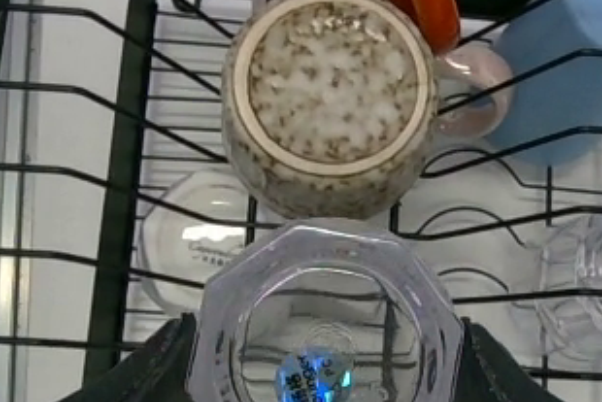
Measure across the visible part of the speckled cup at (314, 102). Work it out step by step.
True size ≈ 6.3 cm
Edges: (222, 102), (435, 102)
Size in pixels = 435 - 222 = 213 px
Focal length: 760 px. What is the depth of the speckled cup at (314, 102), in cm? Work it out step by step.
Depth = focal length · true size / size in pixels = 760 · 6.3 / 213 = 22.5 cm
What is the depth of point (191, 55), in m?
0.45
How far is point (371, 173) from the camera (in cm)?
22.2
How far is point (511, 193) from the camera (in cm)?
45.3
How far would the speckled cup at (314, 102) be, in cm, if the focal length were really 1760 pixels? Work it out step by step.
Depth = focal length · true size / size in pixels = 1760 · 6.3 / 213 = 52.1 cm
